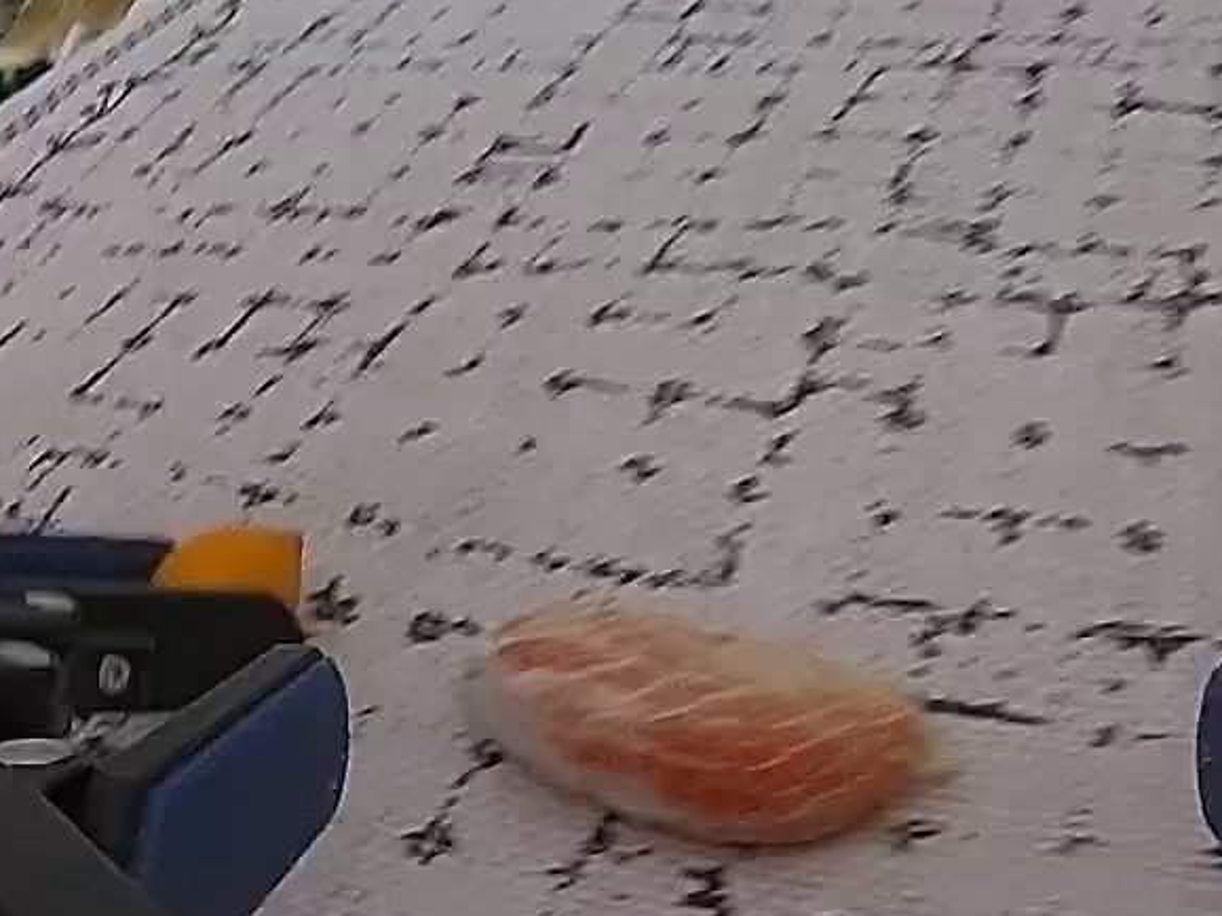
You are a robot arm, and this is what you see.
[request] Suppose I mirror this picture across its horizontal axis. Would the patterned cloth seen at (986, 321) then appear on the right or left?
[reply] right
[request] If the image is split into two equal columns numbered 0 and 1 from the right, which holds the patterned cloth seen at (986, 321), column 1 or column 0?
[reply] column 0
